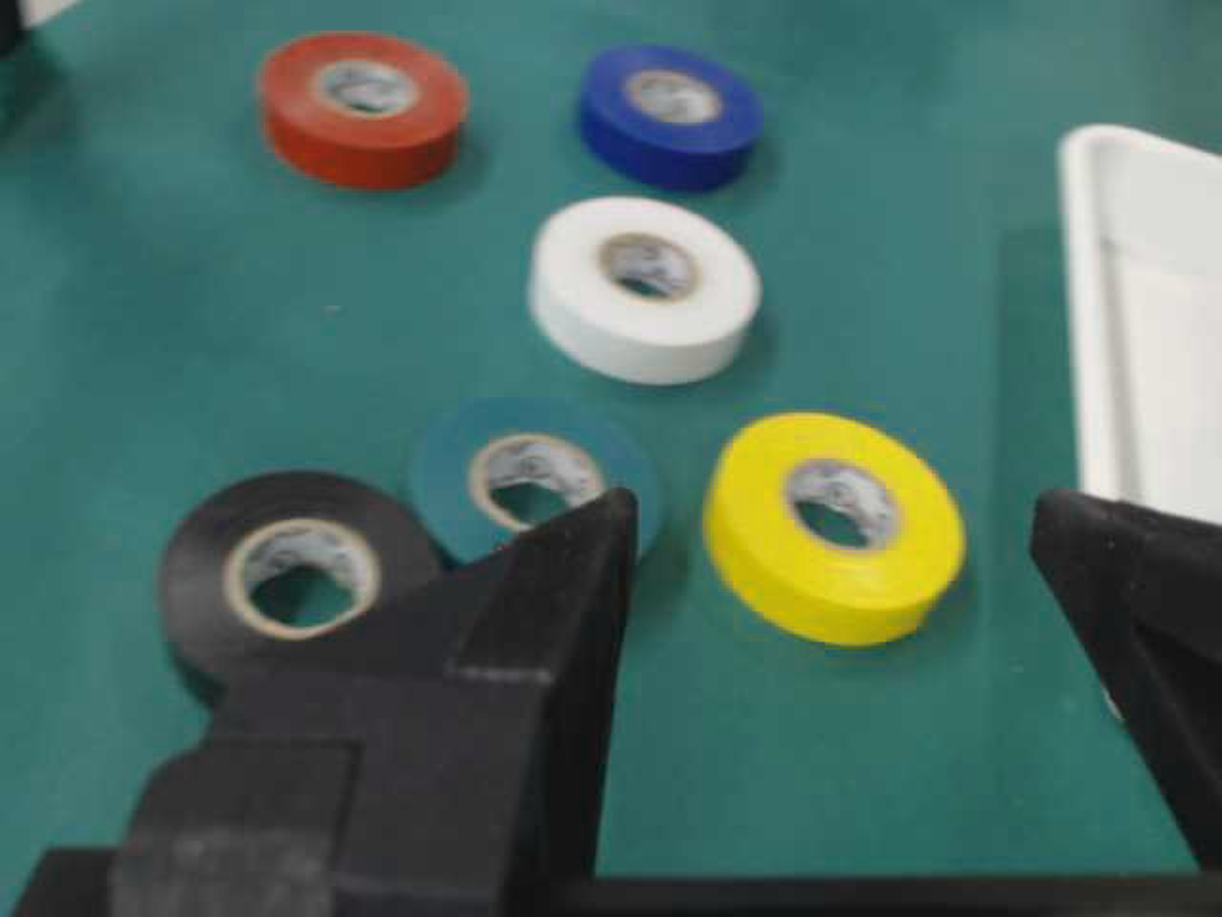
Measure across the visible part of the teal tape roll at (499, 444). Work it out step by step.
Actual size ≈ 7.1 cm
Edges: (409, 482), (655, 473)
Size in the image = √((655 - 409)² + (482 - 473)²) = 246 px
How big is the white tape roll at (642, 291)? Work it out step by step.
Actual size ≈ 7.6 cm
Edges: (534, 255), (748, 326)
Size in the image = √((748 - 534)² + (326 - 255)²) = 225 px
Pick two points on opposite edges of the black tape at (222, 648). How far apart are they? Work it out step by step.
Actual size ≈ 6.9 cm
Edges: (161, 589), (436, 557)
Size in the image = √((436 - 161)² + (589 - 557)²) = 277 px
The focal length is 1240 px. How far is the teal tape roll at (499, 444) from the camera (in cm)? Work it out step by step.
Depth = focal length × actual size / size in the image = 1240 × 7.1 / 246 = 35.8 cm
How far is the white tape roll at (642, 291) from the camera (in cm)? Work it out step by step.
Depth = focal length × actual size / size in the image = 1240 × 7.6 / 225 = 41.9 cm
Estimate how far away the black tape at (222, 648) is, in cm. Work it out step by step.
Depth = focal length × actual size / size in the image = 1240 × 6.9 / 277 = 30.9 cm
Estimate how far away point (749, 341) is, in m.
0.439
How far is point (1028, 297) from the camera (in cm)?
48.8
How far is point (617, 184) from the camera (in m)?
0.484
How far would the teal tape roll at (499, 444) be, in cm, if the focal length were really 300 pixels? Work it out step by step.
Depth = focal length × actual size / size in the image = 300 × 7.1 / 246 = 8.7 cm
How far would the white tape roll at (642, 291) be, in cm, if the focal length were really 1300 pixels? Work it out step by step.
Depth = focal length × actual size / size in the image = 1300 × 7.6 / 225 = 43.9 cm
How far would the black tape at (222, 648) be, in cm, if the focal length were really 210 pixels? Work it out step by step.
Depth = focal length × actual size / size in the image = 210 × 6.9 / 277 = 5.2 cm
